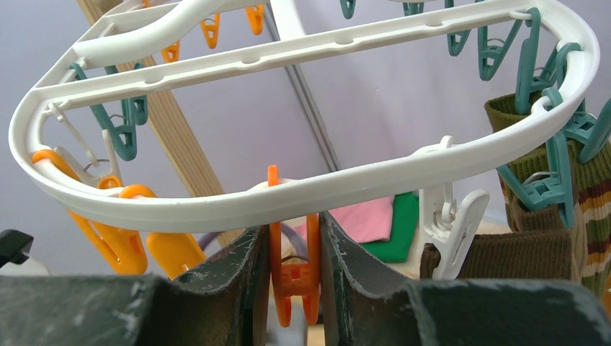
Operator: What's farther from the viewpoint: the surface at (48, 93) or the orange clip seen at (292, 277)? Tell me briefly.
Robot: The surface at (48, 93) is farther.
Operator: Could you tell me how far apart the orange clip seen at (292, 277) and the olive-brown striped sock seen at (595, 196) really are? Tell me briefly.
Robot: 250 mm
Operator: Measure how far the surface at (389, 82) and the surface at (537, 272) are from each other. Tell me briefly.
Robot: Around 518 mm.
Operator: Using depth, how far is the surface at (60, 319) from the surface at (48, 93)? Tell me briefly.
Robot: Roughly 209 mm in a straight line.
Operator: Distance of the olive-brown striped sock seen at (595, 196) from the lens? Tell me briefly.
Robot: 232 mm from the camera.
Operator: Report the point-to-point distance between the surface at (284, 214) and the surface at (145, 150). Tell me briefly.
Robot: Straight line: 671 mm.
